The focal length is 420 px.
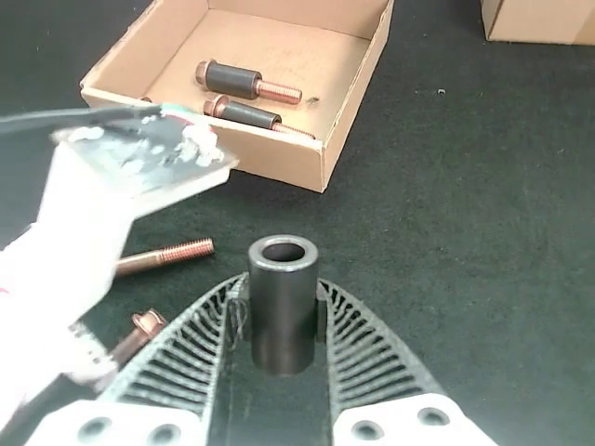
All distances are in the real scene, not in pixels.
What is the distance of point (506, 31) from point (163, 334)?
327mm

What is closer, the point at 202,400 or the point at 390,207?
the point at 202,400

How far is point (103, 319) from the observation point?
22.1 cm

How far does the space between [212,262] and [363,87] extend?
0.520 feet

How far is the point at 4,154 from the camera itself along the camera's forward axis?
0.934 feet

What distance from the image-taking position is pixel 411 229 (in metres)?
0.241

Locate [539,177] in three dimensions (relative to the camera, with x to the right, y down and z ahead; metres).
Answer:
(0.140, -0.028, 0.255)

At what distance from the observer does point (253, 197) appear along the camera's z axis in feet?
0.844

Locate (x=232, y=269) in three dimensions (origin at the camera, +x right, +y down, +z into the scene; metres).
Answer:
(-0.042, 0.026, 0.233)

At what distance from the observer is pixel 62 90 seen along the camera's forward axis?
316mm

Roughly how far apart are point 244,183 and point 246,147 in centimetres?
2.8

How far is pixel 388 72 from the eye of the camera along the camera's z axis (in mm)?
309

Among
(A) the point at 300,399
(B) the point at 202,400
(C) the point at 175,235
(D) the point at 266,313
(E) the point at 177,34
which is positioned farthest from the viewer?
(E) the point at 177,34

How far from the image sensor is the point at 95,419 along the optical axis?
74 mm

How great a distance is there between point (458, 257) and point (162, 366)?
0.595ft

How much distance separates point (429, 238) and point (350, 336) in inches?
5.84

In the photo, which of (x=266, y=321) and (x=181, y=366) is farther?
(x=266, y=321)

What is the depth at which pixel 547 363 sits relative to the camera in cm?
20.0

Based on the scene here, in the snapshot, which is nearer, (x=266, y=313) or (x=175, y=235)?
(x=266, y=313)

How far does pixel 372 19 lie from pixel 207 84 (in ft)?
0.425

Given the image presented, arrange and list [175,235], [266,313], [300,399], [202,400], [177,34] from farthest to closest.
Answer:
[177,34], [175,235], [300,399], [266,313], [202,400]

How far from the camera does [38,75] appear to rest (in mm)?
327

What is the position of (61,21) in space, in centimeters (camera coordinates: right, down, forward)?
(-21.4, -17.5, 36.4)
